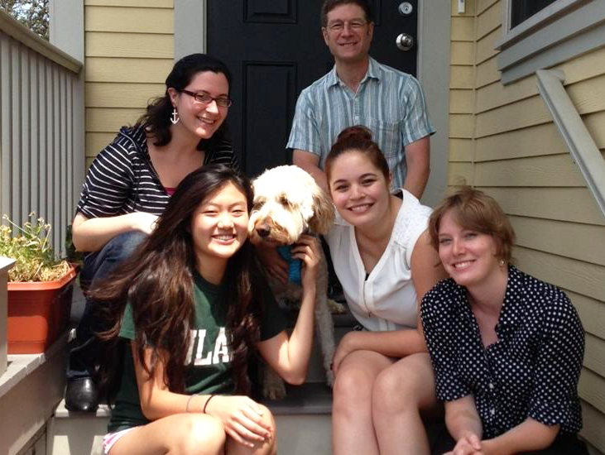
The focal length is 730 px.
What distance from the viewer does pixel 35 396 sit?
2570mm

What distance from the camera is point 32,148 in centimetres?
398

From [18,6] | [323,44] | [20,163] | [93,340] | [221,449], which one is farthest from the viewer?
[18,6]

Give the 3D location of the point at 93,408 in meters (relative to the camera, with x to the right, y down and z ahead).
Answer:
(-0.77, 0.67, 2.69)

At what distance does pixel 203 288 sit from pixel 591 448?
5.51 feet

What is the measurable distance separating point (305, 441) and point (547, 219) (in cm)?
153

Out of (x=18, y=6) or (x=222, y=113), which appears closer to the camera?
(x=222, y=113)

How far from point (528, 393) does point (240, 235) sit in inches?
40.7

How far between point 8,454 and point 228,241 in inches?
38.8

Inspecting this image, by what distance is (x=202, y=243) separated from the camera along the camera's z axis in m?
2.38

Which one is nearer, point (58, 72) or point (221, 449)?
point (221, 449)

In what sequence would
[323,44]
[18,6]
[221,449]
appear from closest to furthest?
[221,449] → [323,44] → [18,6]

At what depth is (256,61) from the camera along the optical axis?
4648 mm

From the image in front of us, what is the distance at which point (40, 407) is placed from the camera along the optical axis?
2.63m

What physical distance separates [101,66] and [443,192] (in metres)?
2.31

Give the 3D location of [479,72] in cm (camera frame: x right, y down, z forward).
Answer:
(110, -97, 454)

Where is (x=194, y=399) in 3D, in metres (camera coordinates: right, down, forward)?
(-0.33, 0.53, 2.26)

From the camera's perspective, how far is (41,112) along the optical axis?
403 centimetres

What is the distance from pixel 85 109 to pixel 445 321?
10.2 feet

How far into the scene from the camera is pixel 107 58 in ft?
15.1

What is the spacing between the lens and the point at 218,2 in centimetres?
460

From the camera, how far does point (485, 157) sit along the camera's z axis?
439 cm

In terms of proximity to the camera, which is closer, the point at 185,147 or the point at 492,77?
the point at 185,147
